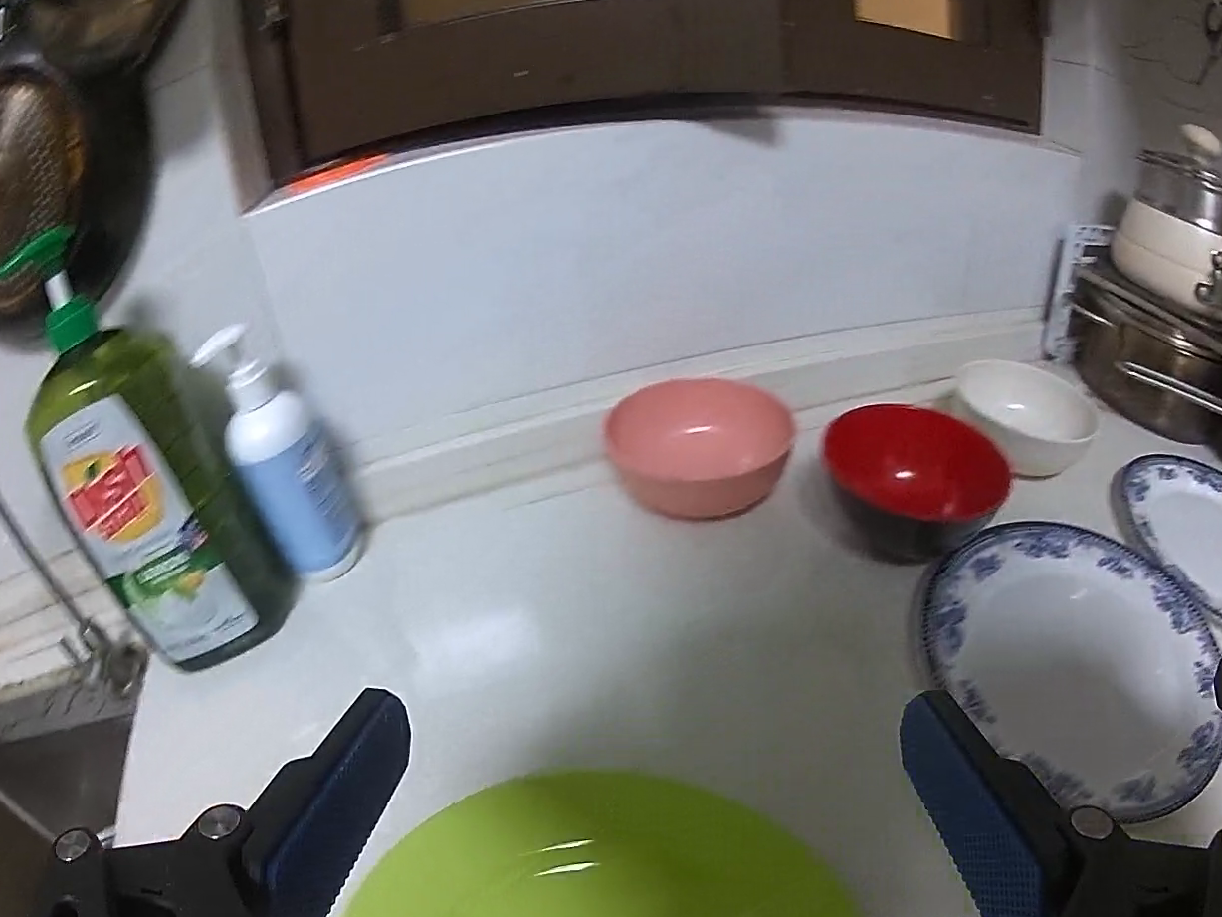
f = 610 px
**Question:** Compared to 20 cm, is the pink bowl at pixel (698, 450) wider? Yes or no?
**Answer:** no

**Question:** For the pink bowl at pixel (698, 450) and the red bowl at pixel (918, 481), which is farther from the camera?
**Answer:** the pink bowl

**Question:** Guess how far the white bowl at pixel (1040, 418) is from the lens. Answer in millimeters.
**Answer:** 446 mm

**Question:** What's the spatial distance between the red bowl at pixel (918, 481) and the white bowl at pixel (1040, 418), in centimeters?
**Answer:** 17.9 cm

